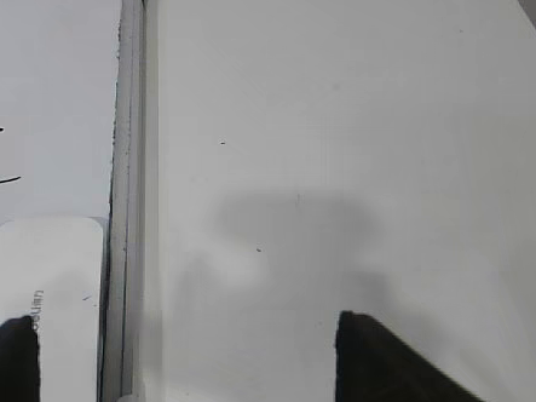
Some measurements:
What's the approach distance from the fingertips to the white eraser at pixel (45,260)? 183 millimetres forward.
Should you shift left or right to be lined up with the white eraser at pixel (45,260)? Easy: left.
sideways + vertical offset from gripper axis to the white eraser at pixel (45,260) Shift 71 millimetres left and 73 millimetres down.
